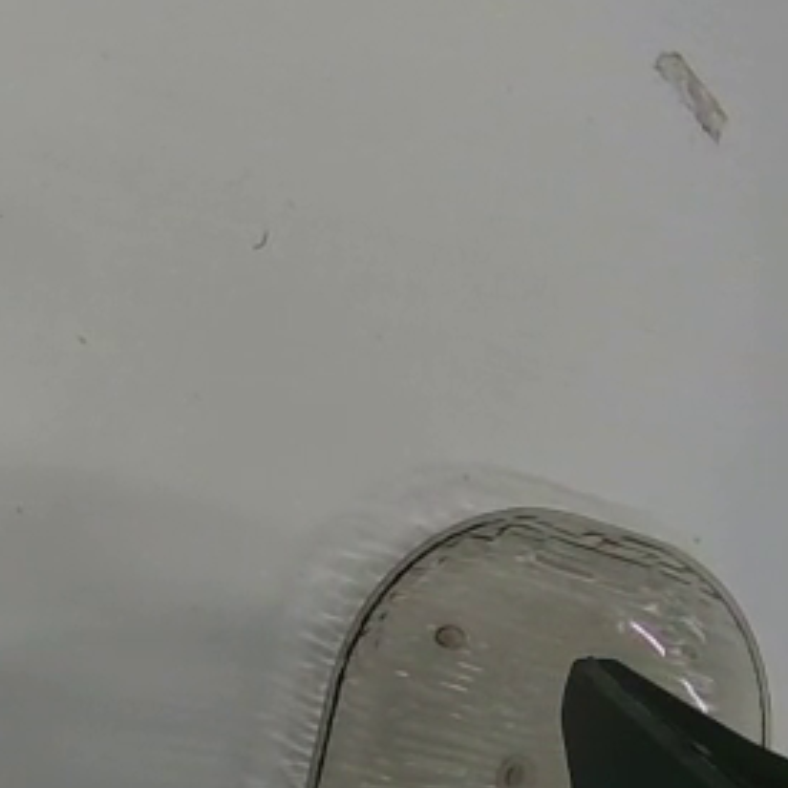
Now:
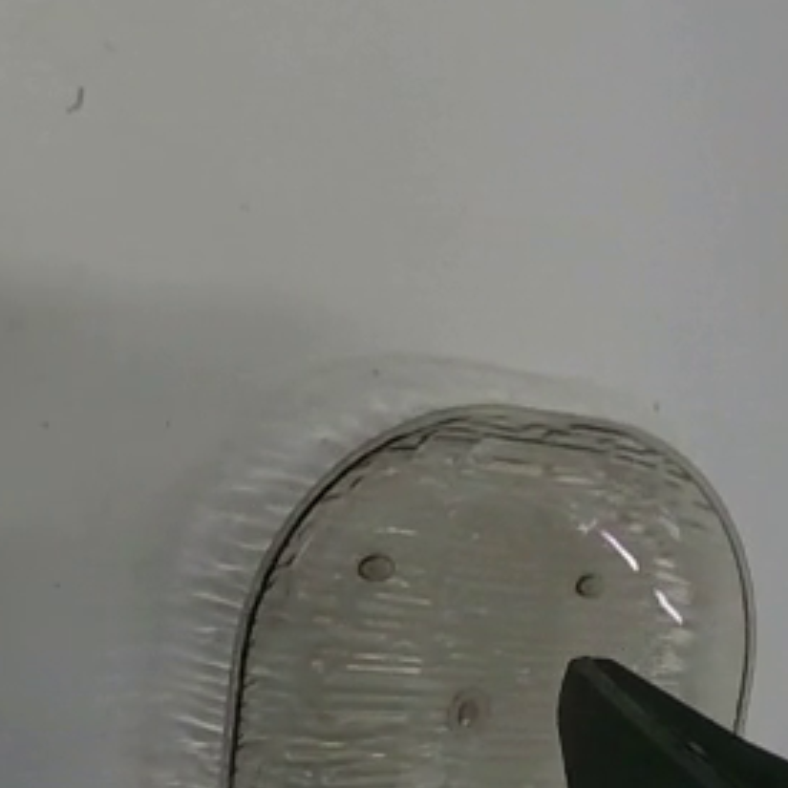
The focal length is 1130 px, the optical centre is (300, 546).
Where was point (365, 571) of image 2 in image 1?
[440, 638]
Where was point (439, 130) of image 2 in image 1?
[534, 295]
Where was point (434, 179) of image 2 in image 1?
[526, 332]
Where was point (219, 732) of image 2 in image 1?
[308, 755]
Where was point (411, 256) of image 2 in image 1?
[503, 389]
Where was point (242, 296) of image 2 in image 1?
[367, 402]
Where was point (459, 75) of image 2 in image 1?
[554, 256]
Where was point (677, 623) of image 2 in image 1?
hidden
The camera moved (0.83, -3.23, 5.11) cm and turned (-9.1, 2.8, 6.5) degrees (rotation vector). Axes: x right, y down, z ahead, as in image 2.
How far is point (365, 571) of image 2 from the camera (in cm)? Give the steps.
Same point in image 1: (440, 638)
Lens distortion: small
Without the rotation = (440, 638) rotated by (9.1, -2.8, -6.5) degrees = (384, 445)
Disparity in y = 445 − 571 = -126 px
Pixels from centre = 445 − 546 = -101 px
Depth = (focal length × move down − pixels from centre × move ahead) ÷ disparity = (1130 × (-3.23) − (-101) × 5.11) ÷ (-126) = (-3649.9 − (-516.11)) ÷ (-126) = -3133.79 ÷ (-126) = 24.9 cm
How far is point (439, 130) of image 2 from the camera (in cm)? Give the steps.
Same point in image 1: (534, 295)
Lens distortion: small
Without the rotation = (534, 295) rotated by (9.1, -2.8, -6.5) degrees = (446, 78)
Disparity in y = 78 − 130 = -52 px
Pixels from centre = 78 − 546 = -468 px
Depth = (focal length × move down − pixels from centre × move ahead) ÷ disparity = (1130 × (-3.23) − (-468) × 5.11) ÷ (-52) = (-3649.9 − (-2391.48)) ÷ (-52) = -1258.42 ÷ (-52) = 24.2 cm
